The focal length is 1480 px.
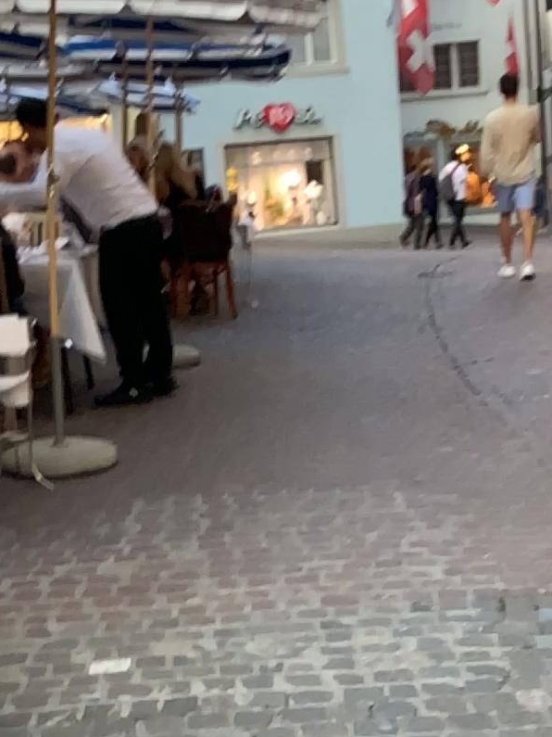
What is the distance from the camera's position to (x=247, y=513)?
196 inches

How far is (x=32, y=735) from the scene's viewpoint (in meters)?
3.26

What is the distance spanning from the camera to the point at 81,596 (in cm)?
425

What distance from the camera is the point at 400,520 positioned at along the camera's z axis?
4.81 m

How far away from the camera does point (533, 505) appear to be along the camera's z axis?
191 inches
